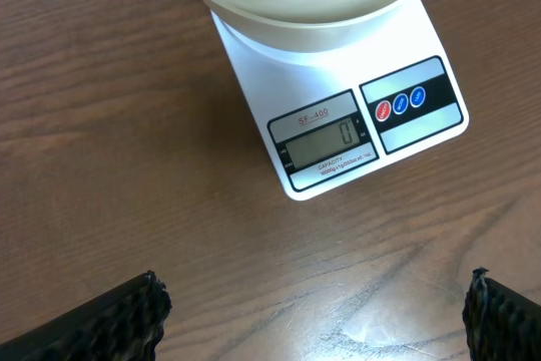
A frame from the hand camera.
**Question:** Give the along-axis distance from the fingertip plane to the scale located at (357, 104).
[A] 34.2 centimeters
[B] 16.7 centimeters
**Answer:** B

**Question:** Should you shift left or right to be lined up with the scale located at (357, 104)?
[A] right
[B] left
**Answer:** A

